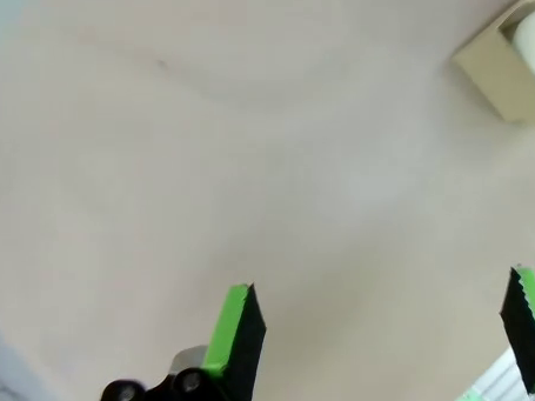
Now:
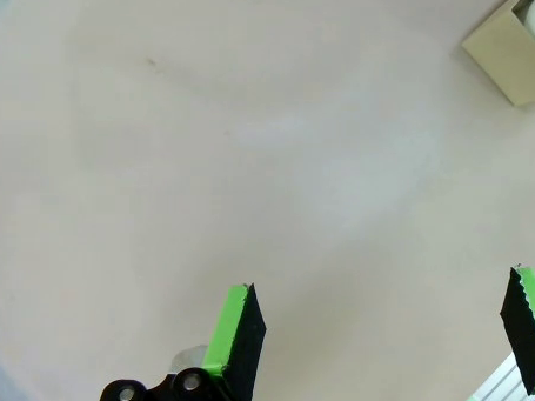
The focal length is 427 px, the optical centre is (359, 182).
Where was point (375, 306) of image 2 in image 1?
[376, 300]
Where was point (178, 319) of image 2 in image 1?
[185, 309]
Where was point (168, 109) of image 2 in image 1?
[177, 108]
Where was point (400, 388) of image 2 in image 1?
[398, 380]
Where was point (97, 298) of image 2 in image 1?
[107, 288]
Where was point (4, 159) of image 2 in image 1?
[17, 154]
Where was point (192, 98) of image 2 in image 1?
[200, 96]
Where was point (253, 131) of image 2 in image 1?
[259, 129]
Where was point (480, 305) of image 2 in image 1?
[479, 301]
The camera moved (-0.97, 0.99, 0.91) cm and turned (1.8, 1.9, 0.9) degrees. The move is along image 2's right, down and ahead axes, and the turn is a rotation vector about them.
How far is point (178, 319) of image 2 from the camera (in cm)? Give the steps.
Same point in image 1: (185, 309)
Lens distortion: too large to triangulate
Depth ≈ 32.9 cm
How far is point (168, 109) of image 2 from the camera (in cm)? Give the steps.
Same point in image 1: (177, 108)
Lens distortion: too large to triangulate
Depth ≈ 33.2 cm
